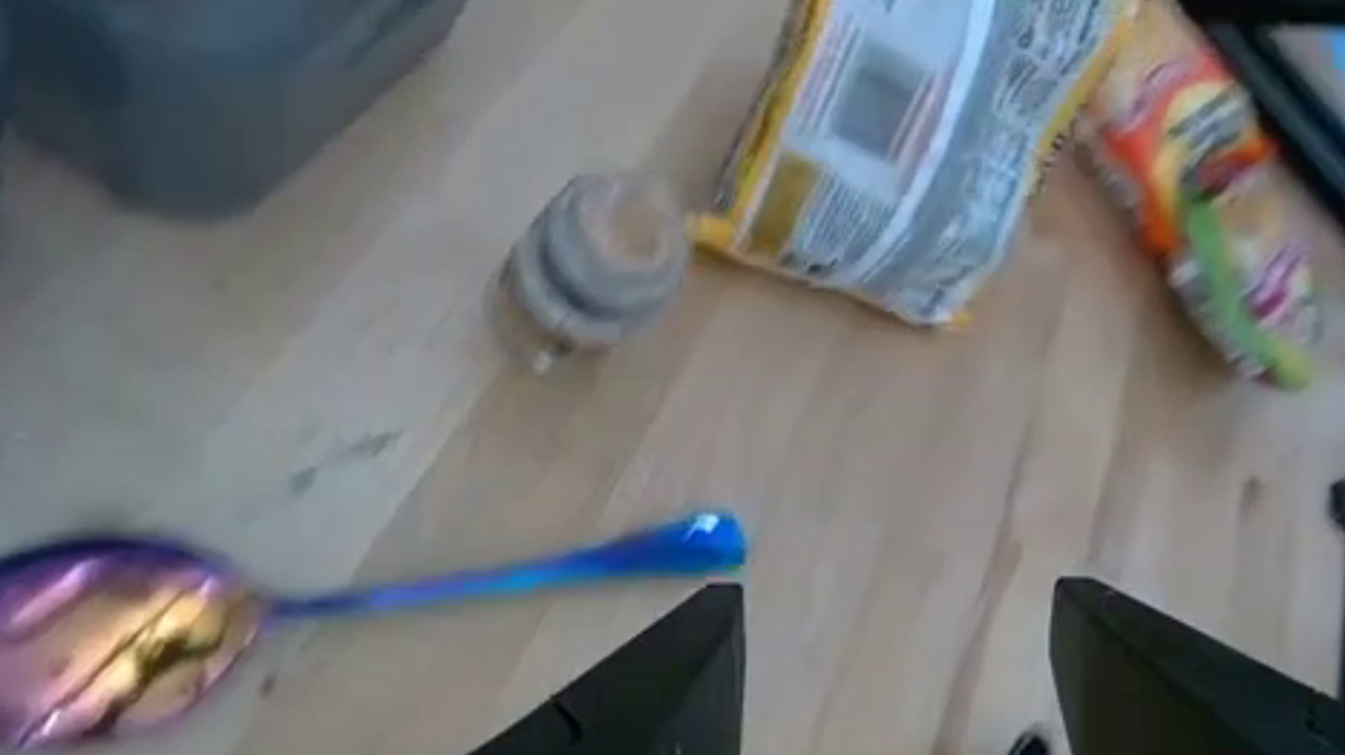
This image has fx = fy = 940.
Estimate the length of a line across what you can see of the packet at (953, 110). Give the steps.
Physical size ~ 10.5 cm
Opposite edges: (780, 34), (1049, 153)
Apparent size = sqrt((1049 - 780)**2 + (153 - 34)**2) = 294 px
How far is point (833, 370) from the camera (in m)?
0.340
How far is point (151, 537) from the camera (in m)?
0.206
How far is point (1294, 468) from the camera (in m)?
0.504
